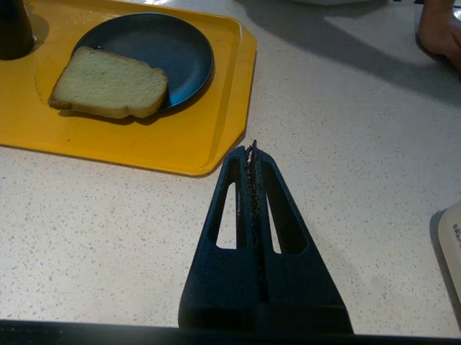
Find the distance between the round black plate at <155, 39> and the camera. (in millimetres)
~479 millimetres
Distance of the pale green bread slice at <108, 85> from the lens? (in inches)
~16 inches
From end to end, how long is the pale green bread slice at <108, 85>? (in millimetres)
~139 millimetres
